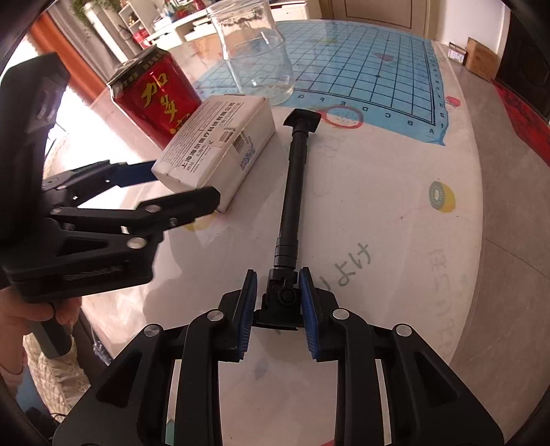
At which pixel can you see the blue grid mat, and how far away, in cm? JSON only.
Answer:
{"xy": [361, 68], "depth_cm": 19.1}

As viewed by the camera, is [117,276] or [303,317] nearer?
[117,276]

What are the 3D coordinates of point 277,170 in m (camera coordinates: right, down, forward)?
(-0.001, -0.042, 0.161)

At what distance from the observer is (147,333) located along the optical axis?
6.1 cm

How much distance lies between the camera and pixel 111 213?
0.074 metres

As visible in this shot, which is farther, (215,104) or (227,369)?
(215,104)

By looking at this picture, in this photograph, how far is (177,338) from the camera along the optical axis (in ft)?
0.225

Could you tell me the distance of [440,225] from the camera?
11.6 centimetres

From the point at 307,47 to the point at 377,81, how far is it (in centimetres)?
14.1

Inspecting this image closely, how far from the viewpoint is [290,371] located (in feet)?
0.353

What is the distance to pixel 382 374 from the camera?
93mm

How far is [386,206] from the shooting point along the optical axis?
5.15 inches

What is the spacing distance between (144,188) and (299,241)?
7.02 inches

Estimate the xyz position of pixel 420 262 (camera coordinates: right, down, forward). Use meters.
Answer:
(0.092, 0.025, 0.112)

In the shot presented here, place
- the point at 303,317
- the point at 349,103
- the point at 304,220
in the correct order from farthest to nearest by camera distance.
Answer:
1. the point at 349,103
2. the point at 304,220
3. the point at 303,317

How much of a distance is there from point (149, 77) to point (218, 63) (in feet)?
0.773

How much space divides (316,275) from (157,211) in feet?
0.318

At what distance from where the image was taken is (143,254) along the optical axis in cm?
6.7
